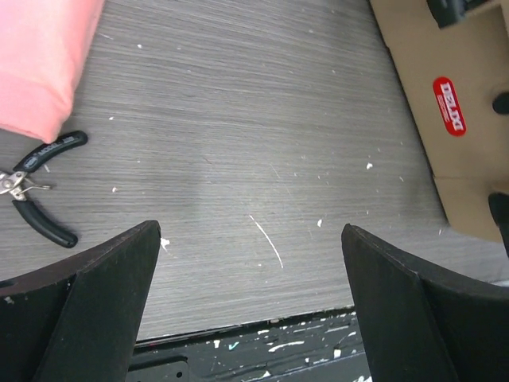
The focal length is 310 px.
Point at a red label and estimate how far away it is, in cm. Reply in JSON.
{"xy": [451, 113], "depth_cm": 37.5}
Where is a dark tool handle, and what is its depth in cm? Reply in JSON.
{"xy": [27, 208], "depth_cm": 25.4}
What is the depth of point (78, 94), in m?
0.270
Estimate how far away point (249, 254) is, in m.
0.352
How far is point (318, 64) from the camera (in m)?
0.370
